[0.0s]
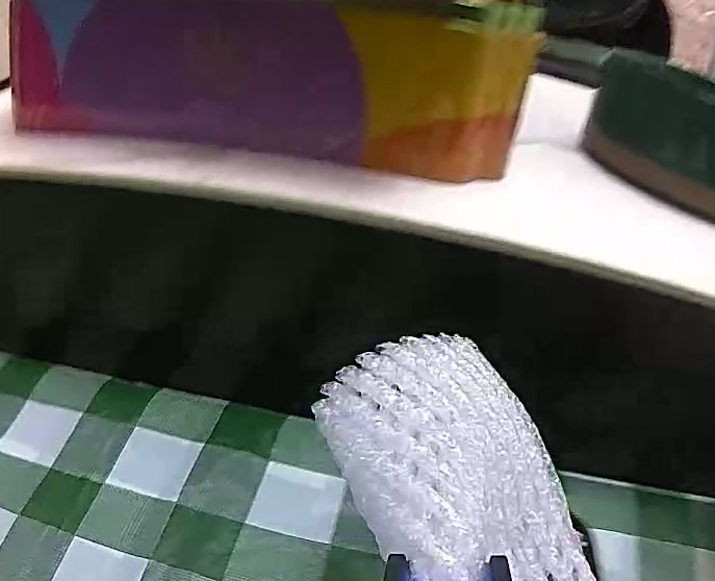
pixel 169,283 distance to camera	252 mm.
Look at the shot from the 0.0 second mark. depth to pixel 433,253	224 mm.
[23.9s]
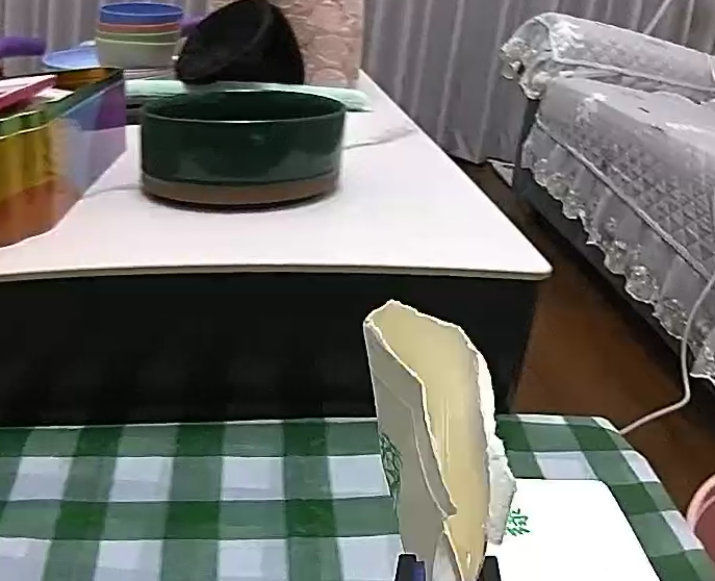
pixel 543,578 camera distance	160 mm.
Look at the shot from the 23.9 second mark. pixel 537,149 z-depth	1622 mm.
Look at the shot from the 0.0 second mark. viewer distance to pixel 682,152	268 mm.
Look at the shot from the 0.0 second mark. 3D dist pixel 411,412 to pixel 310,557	110 mm.
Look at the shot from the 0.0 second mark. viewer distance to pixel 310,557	211 mm.
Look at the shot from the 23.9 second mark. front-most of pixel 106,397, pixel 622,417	Pixel 106,397.
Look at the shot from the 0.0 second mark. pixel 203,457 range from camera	246 mm.
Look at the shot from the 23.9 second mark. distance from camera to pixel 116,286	321 mm.
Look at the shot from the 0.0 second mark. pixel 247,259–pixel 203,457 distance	80 mm.
